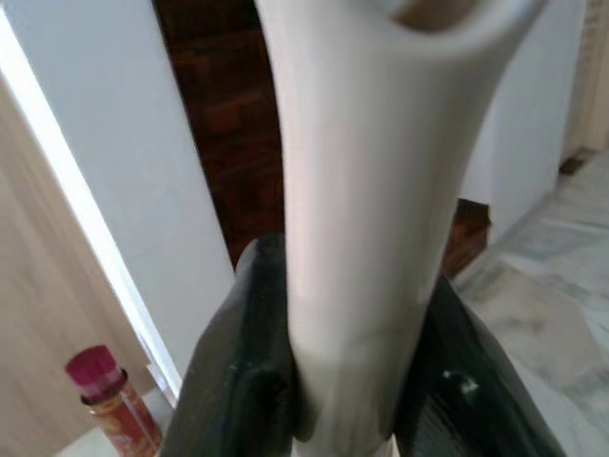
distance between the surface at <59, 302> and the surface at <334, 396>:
105 cm.
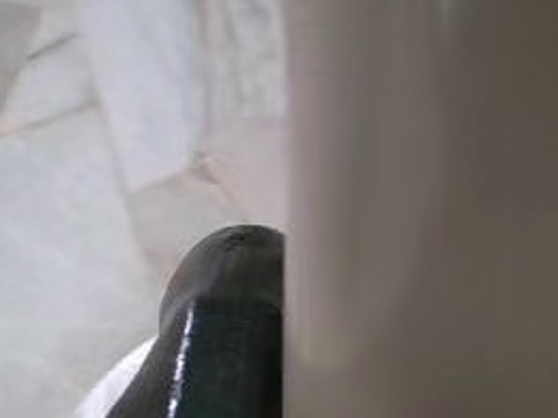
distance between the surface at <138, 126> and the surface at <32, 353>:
27 cm.
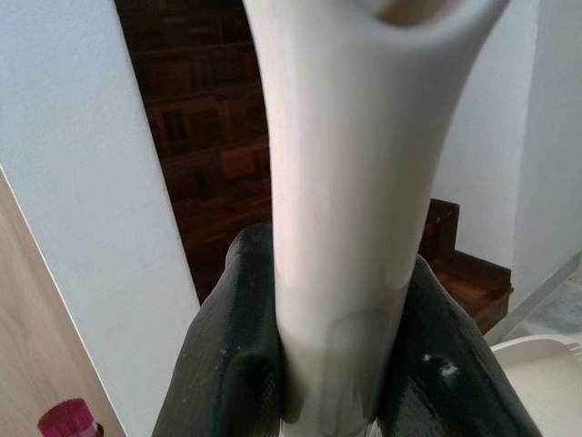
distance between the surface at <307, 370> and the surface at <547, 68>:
111 cm.
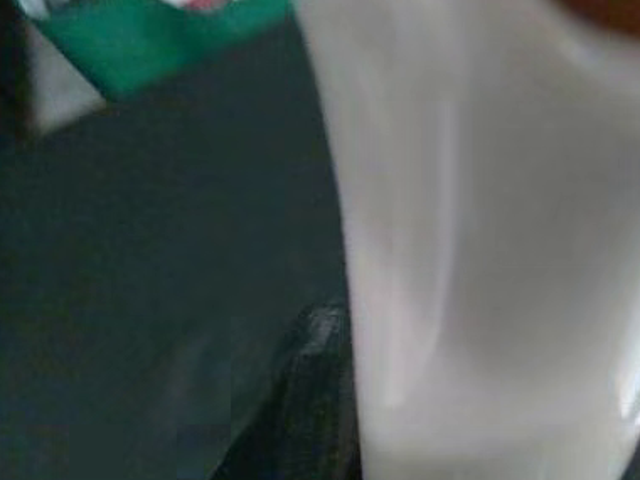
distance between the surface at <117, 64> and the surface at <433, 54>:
86 cm.
